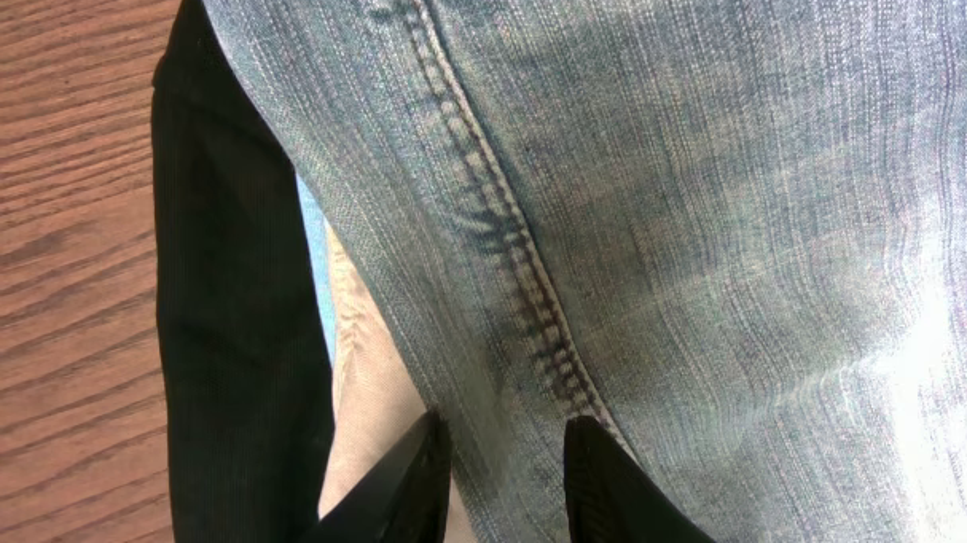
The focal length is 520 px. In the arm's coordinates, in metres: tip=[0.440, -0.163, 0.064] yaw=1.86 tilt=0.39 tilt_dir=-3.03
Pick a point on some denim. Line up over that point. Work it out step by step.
Denim: at (660, 174)
Going straight down, the gripper lands at: (501, 425)
Gap right in the picture ≈ 0.031 m
Gap up in the picture ≈ 0.050 m
Picture right, in the arm's axes = (cos(yaw), sin(yaw)) = (cos(1.86), sin(1.86)) = (-0.285, 0.958)
Picture up, in the arm's axes = (-sin(yaw), cos(yaw)) = (-0.958, -0.285)
Move = gap right × picture right + gap up × picture up = 0.031 × (-0.285, 0.958) + 0.050 × (-0.958, -0.285) = (-0.057, 0.015) m
New position = tip + move = (0.440, -0.163) + (-0.057, 0.015) = (0.383, -0.148) m
Length of the move = √((-0.057)² + 0.015²) = 0.059 m
Lined up already (within 0.02 m)? 0.059 ≥ 0.02, so no
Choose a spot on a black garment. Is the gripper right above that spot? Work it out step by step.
Black garment: at (242, 344)
Going straight down, the gripper lands at: (501, 425)
Gap right in the picture ≈ -0.074 m
Gap up in the picture ≈ 0.005 m
Picture right, in the arm's axes = (cos(yaw), sin(yaw)) = (cos(1.86), sin(1.86)) = (-0.285, 0.958)
Picture up, in the arm's axes = (-sin(yaw), cos(yaw)) = (-0.958, -0.285)
Move = gap right × picture right + gap up × picture up = -0.074 × (-0.285, 0.958) + 0.005 × (-0.958, -0.285) = (0.016, -0.072) m
New position = tip + move = (0.440, -0.163) + (0.016, -0.072) = (0.456, -0.235) m
Length of the move = √(0.016² + (-0.072)²) = 0.074 m
Lined up (within 0.02 m)? 0.074 ≥ 0.02, so no
